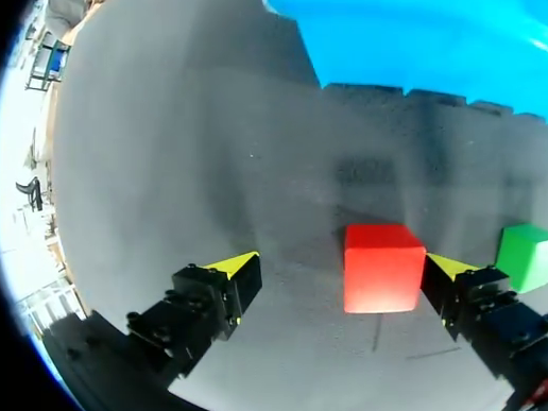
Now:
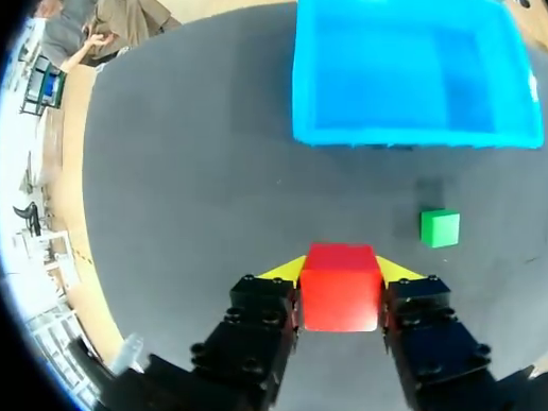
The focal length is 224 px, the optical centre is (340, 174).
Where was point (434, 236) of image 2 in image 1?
[526, 275]
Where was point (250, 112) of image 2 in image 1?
[218, 38]
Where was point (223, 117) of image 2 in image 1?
[180, 52]
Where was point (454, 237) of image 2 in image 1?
[547, 274]
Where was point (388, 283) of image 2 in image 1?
on the gripper
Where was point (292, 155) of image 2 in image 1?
[281, 108]
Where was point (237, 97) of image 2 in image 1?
[205, 21]
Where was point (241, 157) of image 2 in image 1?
[194, 113]
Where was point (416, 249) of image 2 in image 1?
hidden
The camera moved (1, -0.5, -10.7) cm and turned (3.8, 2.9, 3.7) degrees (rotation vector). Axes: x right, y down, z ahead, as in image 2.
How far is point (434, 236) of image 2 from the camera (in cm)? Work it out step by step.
Match in image 1: (526, 275)
Lens distortion: too large to triangulate
Estimated depth ~ 18.4 cm
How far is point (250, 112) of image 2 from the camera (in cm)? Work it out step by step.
Match in image 1: (218, 38)
Lens distortion: too large to triangulate
Estimated depth ~ 20.7 cm
